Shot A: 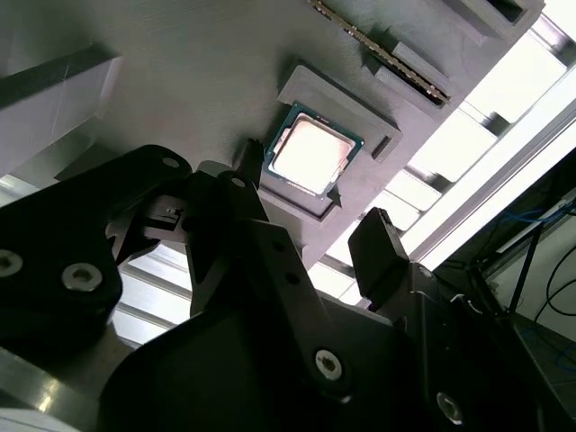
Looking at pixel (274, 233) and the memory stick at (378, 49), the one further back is the memory stick at (378, 49).
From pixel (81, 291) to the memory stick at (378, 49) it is 0.12 m.
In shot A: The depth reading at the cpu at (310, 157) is 0.17 m.
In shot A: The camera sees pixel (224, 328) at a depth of 0.07 m.
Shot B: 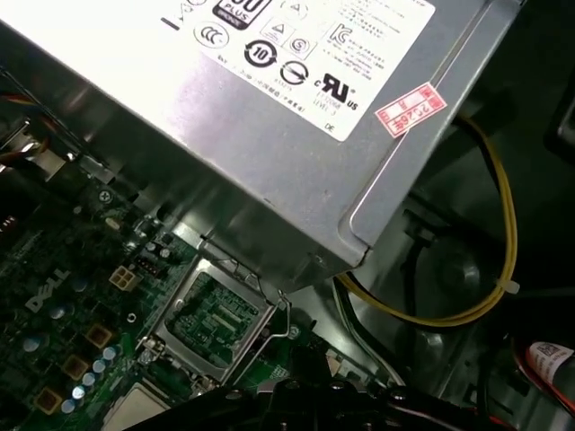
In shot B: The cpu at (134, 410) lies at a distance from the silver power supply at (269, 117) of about 0.17 m.
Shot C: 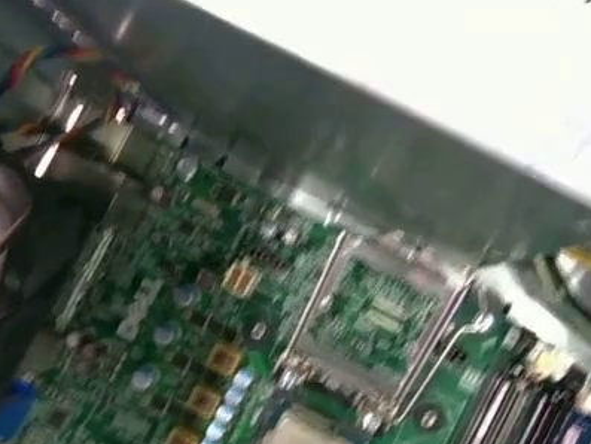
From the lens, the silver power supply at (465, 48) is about 0.09 m away.
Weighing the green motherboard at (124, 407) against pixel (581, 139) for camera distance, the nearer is pixel (581, 139).
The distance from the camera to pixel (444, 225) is 0.17 m.
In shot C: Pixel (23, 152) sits 0.19 m from the camera.
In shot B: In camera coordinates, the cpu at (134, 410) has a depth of 0.17 m.
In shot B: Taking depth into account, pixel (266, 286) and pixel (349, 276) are 0.05 m apart.
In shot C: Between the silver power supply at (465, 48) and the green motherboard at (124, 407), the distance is 0.20 m.
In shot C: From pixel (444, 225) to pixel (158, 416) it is 0.14 m.
